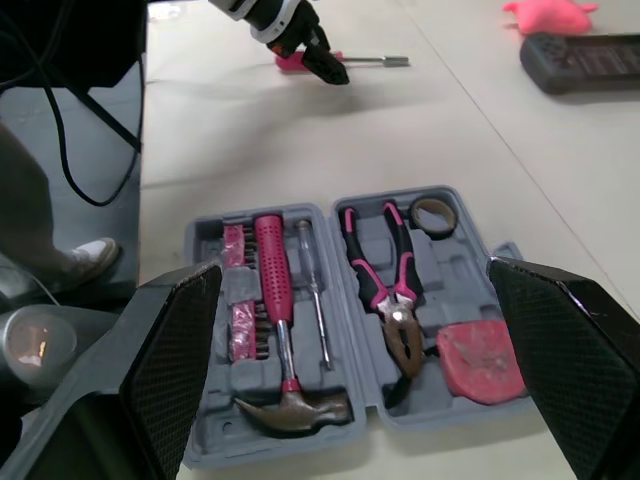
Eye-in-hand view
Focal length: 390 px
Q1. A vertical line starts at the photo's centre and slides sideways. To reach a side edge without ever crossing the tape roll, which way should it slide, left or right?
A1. left

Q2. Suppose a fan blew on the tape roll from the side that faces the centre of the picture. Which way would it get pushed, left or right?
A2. right

